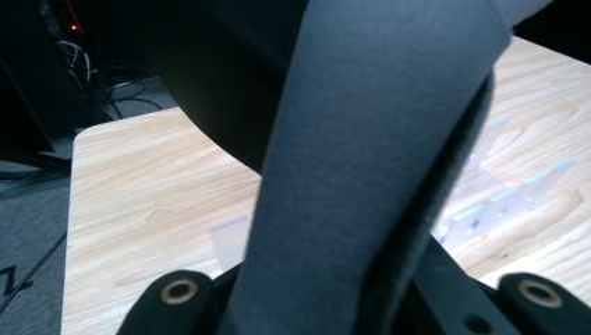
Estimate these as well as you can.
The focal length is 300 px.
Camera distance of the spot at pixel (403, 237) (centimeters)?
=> Approx. 6.0 centimeters.
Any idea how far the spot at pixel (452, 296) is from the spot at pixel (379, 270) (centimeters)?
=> Approx. 1.3 centimeters.
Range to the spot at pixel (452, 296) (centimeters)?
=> Approx. 5.5 centimeters.
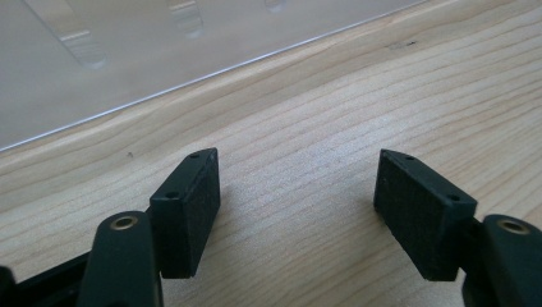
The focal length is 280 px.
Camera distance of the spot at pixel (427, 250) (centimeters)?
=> Approx. 8.3 centimeters.
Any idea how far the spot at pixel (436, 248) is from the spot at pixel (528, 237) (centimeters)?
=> Approx. 2.1 centimeters.
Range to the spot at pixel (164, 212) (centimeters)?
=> Approx. 7.1 centimeters.
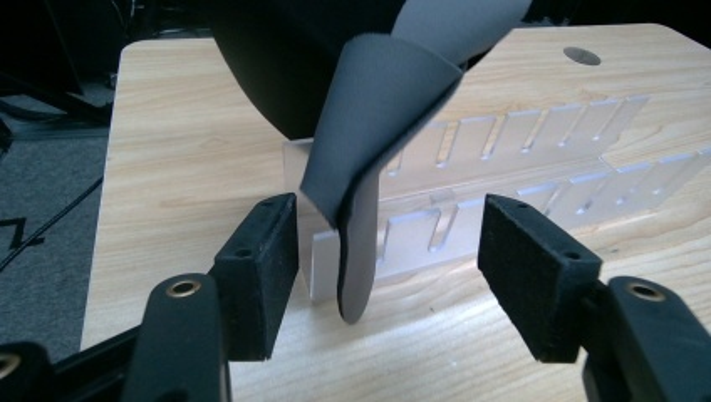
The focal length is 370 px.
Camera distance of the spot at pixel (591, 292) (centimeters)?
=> Approx. 7.2 centimeters.
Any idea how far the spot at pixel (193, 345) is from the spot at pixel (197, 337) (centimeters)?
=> Approx. 0.2 centimeters.
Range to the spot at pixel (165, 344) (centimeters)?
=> Approx. 5.5 centimeters.
